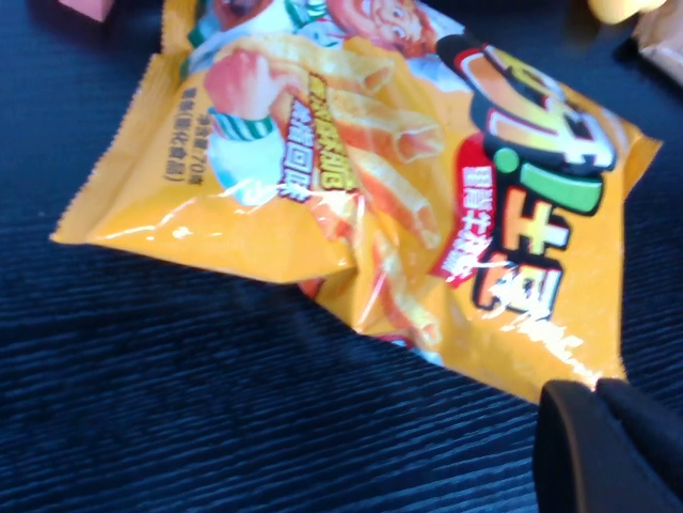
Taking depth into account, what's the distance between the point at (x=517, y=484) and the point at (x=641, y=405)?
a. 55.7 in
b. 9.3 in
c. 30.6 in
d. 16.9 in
b

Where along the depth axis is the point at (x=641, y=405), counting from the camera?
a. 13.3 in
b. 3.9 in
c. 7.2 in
b

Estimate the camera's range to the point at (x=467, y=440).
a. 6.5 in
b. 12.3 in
b

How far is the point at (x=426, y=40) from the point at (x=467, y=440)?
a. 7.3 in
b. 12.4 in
a

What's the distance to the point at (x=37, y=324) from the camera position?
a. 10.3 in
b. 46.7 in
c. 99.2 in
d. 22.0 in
a

